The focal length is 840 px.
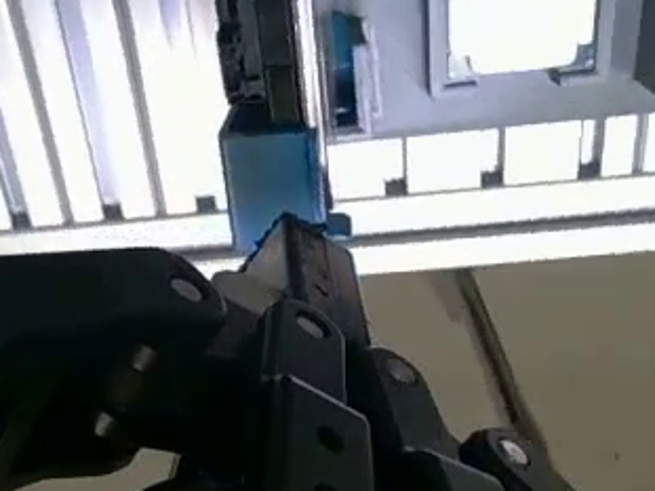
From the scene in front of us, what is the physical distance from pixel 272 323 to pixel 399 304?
1180 mm

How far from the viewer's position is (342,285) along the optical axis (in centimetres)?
14.6

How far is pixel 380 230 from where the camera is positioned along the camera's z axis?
0.359 metres

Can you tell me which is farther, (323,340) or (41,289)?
(323,340)

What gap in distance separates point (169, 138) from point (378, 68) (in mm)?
87

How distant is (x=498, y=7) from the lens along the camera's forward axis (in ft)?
0.981

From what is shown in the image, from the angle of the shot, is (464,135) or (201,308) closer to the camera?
(201,308)

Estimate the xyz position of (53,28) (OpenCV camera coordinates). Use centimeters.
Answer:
(-10.3, -8.1, 31.3)

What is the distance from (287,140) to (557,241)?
221mm

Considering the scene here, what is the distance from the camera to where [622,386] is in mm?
1377

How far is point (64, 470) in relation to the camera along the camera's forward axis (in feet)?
0.330

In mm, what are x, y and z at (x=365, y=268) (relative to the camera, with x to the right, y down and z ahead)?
(16, 10, 365)

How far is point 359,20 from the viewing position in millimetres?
306

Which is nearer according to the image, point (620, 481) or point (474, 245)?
point (474, 245)

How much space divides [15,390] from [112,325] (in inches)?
0.53

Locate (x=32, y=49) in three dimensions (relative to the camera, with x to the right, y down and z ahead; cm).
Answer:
(-11.3, -7.5, 31.7)

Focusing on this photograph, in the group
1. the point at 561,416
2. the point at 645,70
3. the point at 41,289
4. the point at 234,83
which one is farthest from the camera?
the point at 561,416

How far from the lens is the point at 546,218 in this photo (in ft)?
1.179

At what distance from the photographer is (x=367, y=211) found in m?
0.353

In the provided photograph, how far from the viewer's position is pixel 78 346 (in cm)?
9.5

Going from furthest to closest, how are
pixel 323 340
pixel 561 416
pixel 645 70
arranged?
pixel 561 416
pixel 645 70
pixel 323 340

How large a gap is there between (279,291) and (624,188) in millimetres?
250

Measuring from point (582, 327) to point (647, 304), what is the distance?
102 mm
